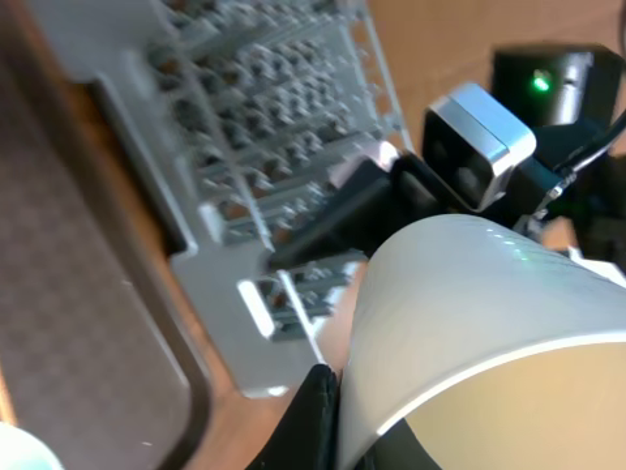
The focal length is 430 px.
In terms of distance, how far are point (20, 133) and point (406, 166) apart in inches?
9.81

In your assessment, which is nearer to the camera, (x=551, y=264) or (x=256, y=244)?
(x=551, y=264)

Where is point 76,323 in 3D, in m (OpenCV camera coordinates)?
(-0.158, 0.059, 0.290)

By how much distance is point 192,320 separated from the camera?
0.38 metres

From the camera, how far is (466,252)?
97mm

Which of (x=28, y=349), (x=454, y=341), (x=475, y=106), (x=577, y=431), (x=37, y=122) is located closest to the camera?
(x=454, y=341)

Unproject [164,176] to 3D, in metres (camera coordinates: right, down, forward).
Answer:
(-0.111, -0.044, 0.326)

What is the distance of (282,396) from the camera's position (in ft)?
1.53

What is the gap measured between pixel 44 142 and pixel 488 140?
28.6cm

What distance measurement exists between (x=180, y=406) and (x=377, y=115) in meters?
0.56

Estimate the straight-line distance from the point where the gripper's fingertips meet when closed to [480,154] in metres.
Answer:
0.11

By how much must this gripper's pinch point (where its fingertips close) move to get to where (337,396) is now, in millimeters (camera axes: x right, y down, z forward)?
(0, -4, -17)

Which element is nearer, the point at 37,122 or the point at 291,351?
the point at 37,122

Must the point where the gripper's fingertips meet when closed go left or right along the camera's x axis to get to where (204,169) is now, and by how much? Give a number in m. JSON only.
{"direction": "left", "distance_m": 0.085}

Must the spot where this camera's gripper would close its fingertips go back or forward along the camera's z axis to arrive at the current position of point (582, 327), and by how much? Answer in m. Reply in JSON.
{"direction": "back", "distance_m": 0.037}

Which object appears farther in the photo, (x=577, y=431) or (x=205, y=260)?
(x=205, y=260)

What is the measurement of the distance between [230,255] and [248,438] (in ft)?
0.62

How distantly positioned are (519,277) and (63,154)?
1.045ft

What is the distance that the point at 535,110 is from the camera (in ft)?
0.74

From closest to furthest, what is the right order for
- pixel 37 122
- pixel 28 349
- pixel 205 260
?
pixel 28 349 < pixel 37 122 < pixel 205 260

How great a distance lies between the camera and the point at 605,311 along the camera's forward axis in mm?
62

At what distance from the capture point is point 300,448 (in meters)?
0.06

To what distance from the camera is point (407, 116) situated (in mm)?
849

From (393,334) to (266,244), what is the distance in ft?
0.83

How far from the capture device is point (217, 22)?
1.572ft

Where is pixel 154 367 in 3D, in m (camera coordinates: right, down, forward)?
(-0.122, 0.103, 0.335)

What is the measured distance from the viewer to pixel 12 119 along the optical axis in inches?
11.11
